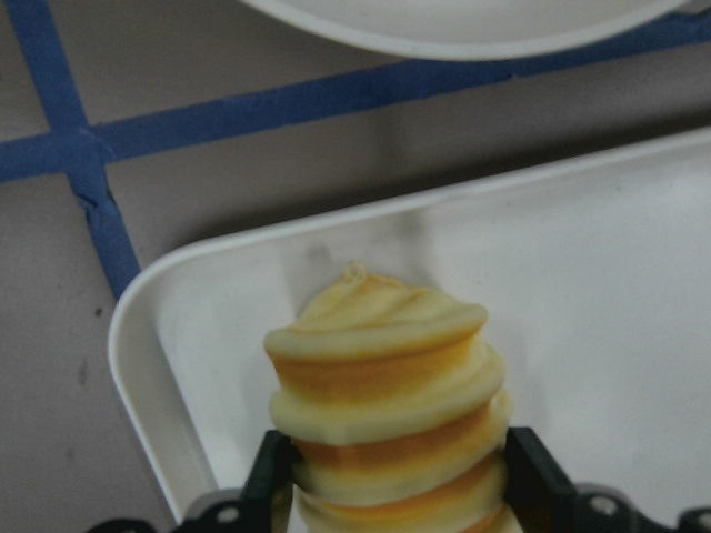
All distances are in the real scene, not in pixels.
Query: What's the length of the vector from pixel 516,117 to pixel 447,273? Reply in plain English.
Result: approx 47 mm
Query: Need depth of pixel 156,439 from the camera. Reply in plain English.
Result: About 155 mm from the camera.
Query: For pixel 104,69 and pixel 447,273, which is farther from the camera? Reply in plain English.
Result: It would be pixel 447,273.
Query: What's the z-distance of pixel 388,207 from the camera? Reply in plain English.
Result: I'd estimate 135 mm.
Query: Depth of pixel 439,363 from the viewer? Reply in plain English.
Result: About 121 mm from the camera.
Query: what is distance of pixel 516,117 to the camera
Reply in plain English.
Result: About 139 mm from the camera.
